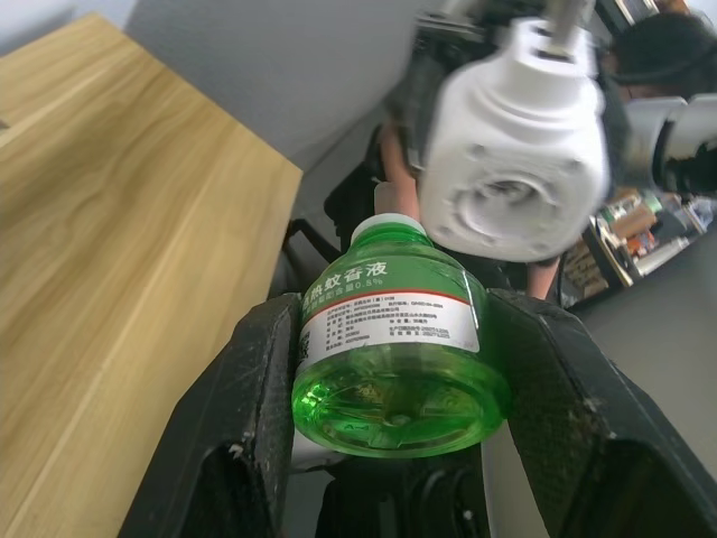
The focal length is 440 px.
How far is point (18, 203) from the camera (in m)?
0.35
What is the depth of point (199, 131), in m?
0.55
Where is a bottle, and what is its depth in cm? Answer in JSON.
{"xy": [392, 349], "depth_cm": 7.3}
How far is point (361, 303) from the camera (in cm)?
8.0
